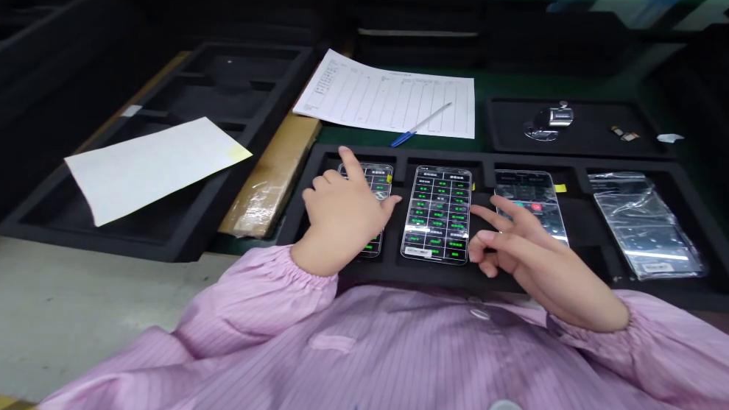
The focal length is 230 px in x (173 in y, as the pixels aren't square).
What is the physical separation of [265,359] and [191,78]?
1.735 feet

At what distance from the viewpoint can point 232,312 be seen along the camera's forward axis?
186mm

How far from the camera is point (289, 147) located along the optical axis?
1.154 feet

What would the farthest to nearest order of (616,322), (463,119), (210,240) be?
(463,119), (210,240), (616,322)

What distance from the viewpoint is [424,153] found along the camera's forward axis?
0.316 metres

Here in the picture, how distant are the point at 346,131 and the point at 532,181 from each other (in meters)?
0.292

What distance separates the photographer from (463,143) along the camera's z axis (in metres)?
0.348

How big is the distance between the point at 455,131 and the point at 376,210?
0.789 feet

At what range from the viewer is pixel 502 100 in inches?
13.78

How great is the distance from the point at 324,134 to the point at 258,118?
0.096 meters

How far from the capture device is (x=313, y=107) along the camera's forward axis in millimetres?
369

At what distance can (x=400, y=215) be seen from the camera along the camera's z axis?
0.957 ft

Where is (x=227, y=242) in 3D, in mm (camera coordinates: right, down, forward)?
(-173, 61, 320)

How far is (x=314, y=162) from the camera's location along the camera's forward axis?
32.3 cm

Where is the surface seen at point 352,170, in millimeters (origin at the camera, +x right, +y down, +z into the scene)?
(-13, -52, 258)

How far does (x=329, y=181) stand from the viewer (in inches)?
10.26

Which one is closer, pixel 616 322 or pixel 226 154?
pixel 616 322

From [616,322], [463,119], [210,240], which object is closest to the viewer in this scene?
[616,322]

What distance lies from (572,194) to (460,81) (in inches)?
13.22

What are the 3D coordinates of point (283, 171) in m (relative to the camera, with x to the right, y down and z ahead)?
(-0.112, -0.063, 0.335)

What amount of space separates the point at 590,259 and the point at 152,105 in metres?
0.664
